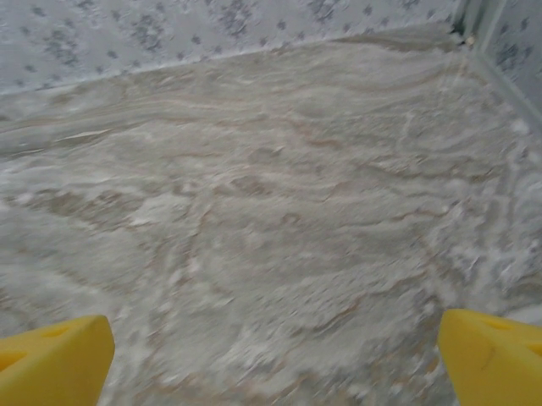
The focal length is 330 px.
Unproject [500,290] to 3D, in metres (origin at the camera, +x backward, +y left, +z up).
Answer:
(-0.224, -0.156, -0.060)

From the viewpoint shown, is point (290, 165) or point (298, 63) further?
point (298, 63)

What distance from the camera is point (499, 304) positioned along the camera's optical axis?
8.59 inches

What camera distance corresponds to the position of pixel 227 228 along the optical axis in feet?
0.91

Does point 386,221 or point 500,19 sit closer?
point 386,221

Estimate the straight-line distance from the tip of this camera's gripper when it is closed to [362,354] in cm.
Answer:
14.4

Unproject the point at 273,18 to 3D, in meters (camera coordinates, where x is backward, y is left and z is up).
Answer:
(-0.430, -0.002, 0.243)

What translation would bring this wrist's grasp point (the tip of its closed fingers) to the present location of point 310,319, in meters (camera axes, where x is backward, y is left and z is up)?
(-0.134, -0.025, -0.044)

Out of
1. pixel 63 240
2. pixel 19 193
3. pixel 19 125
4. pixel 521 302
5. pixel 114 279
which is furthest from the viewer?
pixel 19 125

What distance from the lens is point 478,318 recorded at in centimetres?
8.2

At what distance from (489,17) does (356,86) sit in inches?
8.65

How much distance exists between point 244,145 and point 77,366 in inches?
10.75

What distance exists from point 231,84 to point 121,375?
0.32m

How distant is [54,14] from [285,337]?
0.46m

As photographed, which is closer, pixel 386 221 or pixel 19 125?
pixel 386 221

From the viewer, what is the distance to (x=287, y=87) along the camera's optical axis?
0.38 metres

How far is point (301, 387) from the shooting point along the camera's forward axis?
204 mm

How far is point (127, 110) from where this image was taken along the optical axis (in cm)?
39.1

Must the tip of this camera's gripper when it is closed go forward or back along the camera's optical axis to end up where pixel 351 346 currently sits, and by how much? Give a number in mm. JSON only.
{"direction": "forward", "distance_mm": 121}

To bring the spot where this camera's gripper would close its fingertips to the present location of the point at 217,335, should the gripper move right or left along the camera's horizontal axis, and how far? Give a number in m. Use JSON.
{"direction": "left", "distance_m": 0.039}

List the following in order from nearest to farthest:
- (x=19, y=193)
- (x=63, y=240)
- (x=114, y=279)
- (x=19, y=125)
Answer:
(x=114, y=279) → (x=63, y=240) → (x=19, y=193) → (x=19, y=125)

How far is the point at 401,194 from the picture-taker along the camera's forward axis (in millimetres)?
278

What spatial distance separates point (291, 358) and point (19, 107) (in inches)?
17.90

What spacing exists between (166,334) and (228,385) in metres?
0.06

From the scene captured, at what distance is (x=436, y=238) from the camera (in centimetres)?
25.1

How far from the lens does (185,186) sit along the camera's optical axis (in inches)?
12.24

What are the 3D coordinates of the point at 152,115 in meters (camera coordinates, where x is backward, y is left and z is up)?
(-0.380, 0.139, 0.102)
